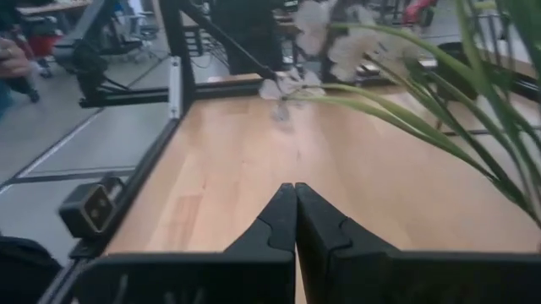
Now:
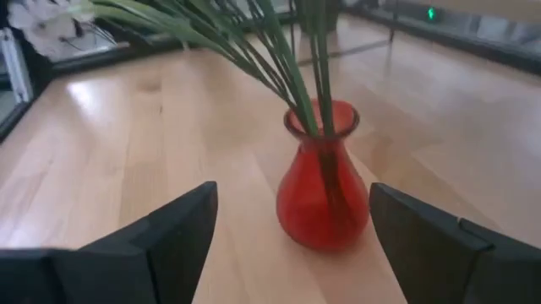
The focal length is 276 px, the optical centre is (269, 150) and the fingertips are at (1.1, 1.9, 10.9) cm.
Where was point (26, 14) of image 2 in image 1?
[275, 88]
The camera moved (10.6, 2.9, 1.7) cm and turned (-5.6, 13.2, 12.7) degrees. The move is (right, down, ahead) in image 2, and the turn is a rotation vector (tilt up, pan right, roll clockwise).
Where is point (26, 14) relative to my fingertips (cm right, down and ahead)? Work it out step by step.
Same point in image 1: (275, 88)
Lens distortion: small
With the camera's turn undone = (275, 88) rotated by (5.6, -13.2, -12.7) degrees = (192, 64)
Parallax in x = 192 - 26 = 166 px
Pixels from centre = 192 - 269 = -77 px
Depth = (focal length * move right - pixels from centre * move ahead) / parallax = (276 * 10.6 - (-77) * 1.7) / 166 = (2925.6 - (-130.9)) / 166 = 3056.5 / 166 = 18.4 cm
Right of the camera ≈ -16.4 cm
Down from the camera ≈ -9.2 cm
Offset = (right, down, depth) - fingertips = (-16.4, -9.2, 18.4) - (1.1, 1.9, 10.9) = (-17.5, -11.1, 7.5) cm
Is that point where the fingertips would close? no
